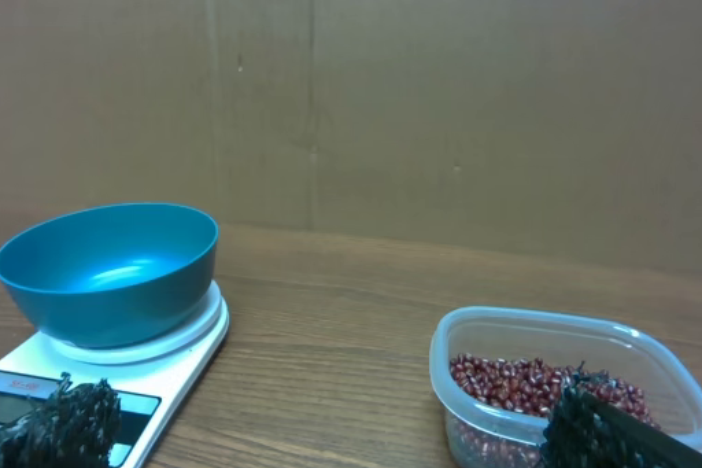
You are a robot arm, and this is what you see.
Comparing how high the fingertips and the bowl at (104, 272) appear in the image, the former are lower.
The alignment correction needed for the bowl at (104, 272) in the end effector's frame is 22.5 centimetres to the left and 12.9 centimetres down.
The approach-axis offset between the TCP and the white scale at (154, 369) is 19.7 centimetres.
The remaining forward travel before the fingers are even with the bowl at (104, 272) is 30.2 centimetres.
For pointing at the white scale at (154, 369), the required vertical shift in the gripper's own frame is down.
